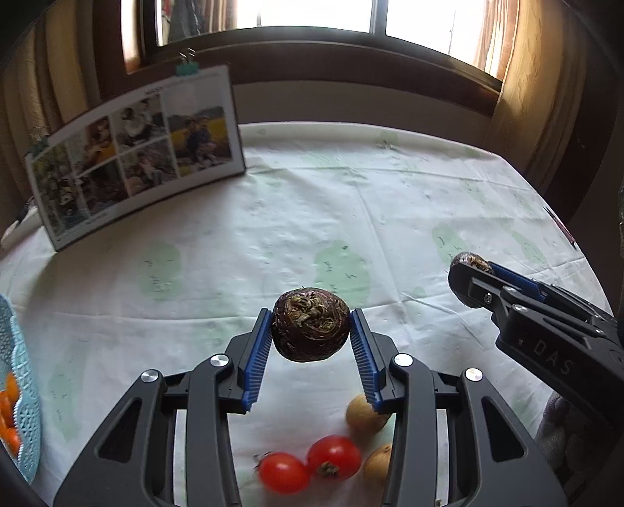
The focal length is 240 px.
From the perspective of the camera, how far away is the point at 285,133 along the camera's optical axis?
32.2cm

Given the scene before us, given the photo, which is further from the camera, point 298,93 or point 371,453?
point 298,93

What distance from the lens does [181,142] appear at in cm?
22.0

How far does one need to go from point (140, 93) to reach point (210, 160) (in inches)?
4.91

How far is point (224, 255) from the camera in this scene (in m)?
0.191

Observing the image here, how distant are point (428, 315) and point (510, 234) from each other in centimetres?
20.1

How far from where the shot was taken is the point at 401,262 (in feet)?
0.640

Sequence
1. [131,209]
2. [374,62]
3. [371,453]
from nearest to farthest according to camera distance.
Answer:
[371,453], [131,209], [374,62]

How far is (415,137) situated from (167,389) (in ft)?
1.469

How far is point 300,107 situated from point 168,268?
0.546 metres

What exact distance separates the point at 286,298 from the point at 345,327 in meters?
0.031

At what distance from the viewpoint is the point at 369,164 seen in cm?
29.8

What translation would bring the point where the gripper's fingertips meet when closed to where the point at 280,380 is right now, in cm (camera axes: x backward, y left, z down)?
(-0.1, 1.8, 4.1)

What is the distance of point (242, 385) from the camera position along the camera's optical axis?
0.069 m

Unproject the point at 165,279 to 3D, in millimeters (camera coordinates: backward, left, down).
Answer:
(-172, 120, 20)

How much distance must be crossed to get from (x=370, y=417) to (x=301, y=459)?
4.8 cm

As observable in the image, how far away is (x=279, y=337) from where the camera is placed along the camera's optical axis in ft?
0.348

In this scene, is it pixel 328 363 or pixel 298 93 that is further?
pixel 298 93

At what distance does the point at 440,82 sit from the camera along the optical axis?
1.629 feet

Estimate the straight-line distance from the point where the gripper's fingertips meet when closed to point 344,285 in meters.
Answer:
0.056

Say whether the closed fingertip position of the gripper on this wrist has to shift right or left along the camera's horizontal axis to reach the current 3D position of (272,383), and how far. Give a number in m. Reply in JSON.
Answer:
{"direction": "left", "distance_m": 0.022}

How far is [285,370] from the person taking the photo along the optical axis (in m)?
0.136

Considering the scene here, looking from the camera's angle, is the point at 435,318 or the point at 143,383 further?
the point at 435,318

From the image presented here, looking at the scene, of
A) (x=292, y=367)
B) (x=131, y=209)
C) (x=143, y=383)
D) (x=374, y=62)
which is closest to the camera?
(x=143, y=383)

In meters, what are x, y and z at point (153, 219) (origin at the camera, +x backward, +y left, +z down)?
(-0.219, 0.170, -0.040)

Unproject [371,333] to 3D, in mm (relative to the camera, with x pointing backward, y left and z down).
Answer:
(-94, -25, 32)

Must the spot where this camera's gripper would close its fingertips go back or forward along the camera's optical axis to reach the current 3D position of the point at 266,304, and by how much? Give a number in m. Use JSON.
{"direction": "forward", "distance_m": 0.035}
